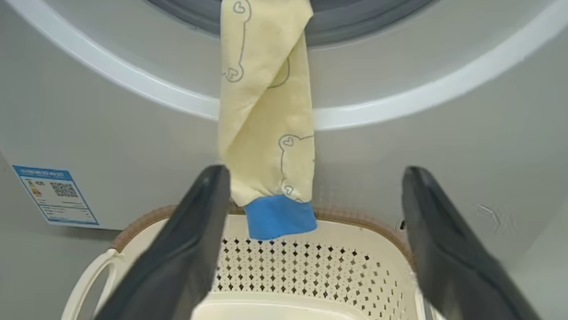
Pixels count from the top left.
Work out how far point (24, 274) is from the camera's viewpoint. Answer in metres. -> Approx. 0.574 m
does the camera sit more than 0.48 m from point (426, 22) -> Nope
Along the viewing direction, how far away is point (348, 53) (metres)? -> Approx. 0.356 m
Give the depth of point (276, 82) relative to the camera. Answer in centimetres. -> Approx. 36.1 cm
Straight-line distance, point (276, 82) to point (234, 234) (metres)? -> Approx. 0.183 m
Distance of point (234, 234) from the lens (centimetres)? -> Approx. 47.4 cm
